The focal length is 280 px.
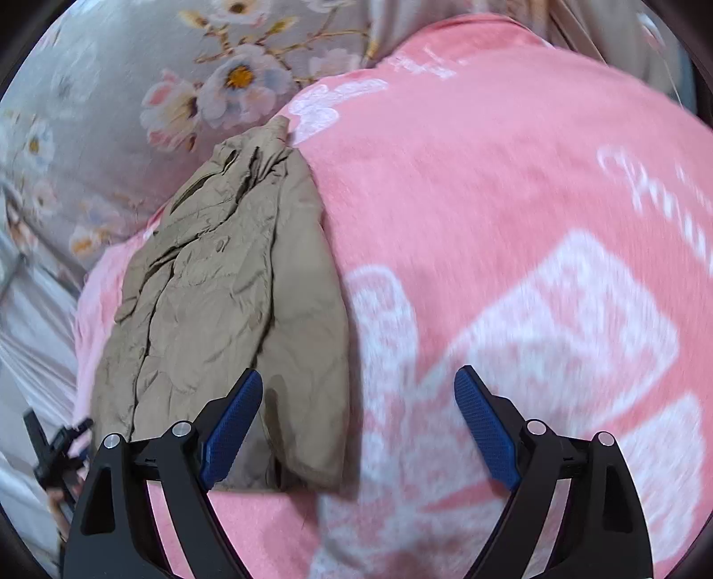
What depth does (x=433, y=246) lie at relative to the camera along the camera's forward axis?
165 mm

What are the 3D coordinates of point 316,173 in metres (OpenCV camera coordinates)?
(-0.049, -0.145, 0.296)

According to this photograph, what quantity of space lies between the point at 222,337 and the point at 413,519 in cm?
15.9

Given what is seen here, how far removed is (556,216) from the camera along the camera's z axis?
0.432ft

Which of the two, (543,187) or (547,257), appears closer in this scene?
(547,257)

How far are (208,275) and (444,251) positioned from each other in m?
0.189

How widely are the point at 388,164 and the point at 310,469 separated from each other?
0.247m

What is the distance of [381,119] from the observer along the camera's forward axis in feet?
1.002

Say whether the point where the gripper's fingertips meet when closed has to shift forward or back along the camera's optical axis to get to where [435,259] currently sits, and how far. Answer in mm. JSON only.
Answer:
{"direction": "forward", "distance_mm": 30}

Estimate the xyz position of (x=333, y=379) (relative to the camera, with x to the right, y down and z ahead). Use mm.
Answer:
(-12, 38, 128)

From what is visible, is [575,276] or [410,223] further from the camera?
[410,223]

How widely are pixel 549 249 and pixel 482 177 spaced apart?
8.1cm

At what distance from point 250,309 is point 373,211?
118 millimetres

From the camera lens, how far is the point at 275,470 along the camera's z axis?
0.122 meters

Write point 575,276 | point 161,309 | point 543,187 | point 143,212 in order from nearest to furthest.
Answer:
point 575,276, point 543,187, point 161,309, point 143,212

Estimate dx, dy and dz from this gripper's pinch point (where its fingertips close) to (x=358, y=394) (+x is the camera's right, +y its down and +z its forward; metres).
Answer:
(-0.001, 0.014, 0.010)

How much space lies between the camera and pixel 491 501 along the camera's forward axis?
0.083m

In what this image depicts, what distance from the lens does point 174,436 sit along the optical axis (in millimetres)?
62

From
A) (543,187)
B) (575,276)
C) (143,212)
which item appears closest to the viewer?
(575,276)

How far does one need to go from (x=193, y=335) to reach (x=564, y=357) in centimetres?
23.9

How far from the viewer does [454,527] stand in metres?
0.083

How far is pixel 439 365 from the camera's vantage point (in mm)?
128

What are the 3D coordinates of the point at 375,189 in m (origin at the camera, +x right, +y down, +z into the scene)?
(0.015, -0.094, 0.224)

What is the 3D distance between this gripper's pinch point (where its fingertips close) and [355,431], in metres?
0.031

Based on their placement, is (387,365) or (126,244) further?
(126,244)

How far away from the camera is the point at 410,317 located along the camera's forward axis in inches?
5.84

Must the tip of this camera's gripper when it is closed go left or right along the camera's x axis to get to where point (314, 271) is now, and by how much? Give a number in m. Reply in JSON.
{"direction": "left", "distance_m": 0.028}
